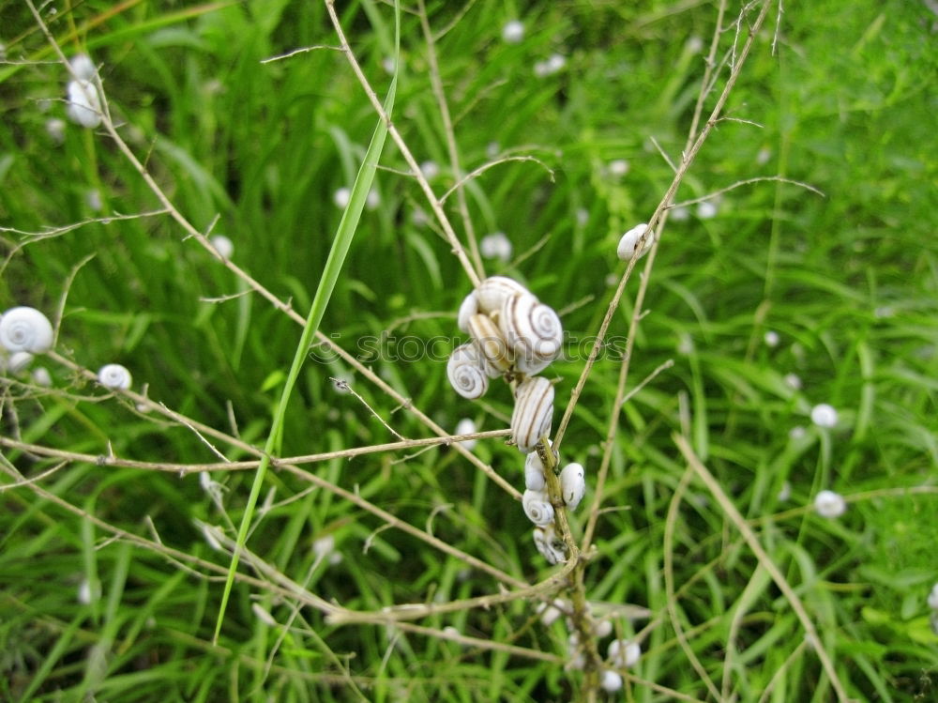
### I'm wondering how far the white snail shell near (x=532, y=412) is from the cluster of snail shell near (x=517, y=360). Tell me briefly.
Just about 10 mm.

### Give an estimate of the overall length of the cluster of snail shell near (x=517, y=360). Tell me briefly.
Somewhere around 48 mm.

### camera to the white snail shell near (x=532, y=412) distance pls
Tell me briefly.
Depth: 184 mm.

